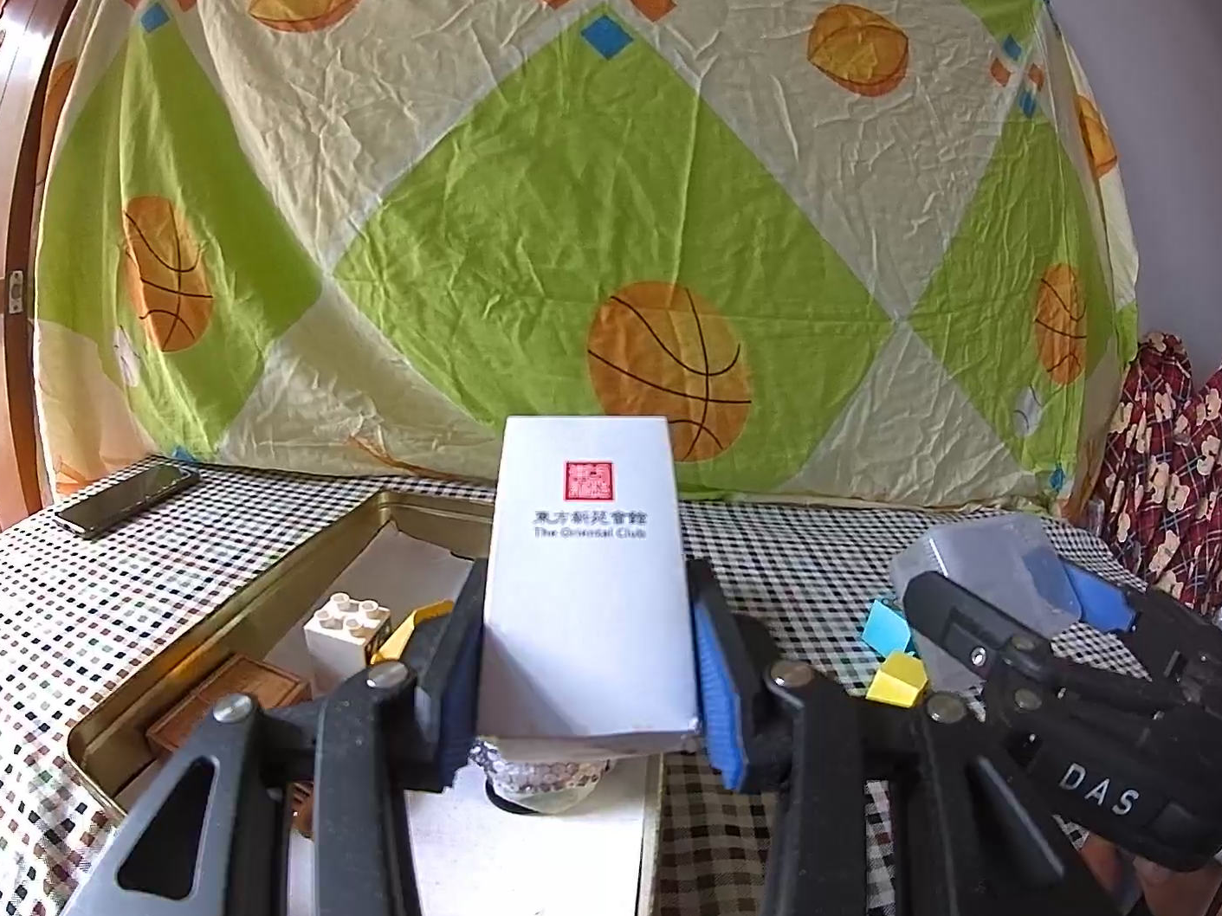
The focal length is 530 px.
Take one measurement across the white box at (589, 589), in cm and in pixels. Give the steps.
Physical size ~ 3.9 cm
Edges: (487, 589), (686, 589)
Apparent size = 686 - 487 = 199 px
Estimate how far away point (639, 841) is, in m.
0.16
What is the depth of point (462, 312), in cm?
43.7
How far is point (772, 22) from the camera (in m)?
0.38
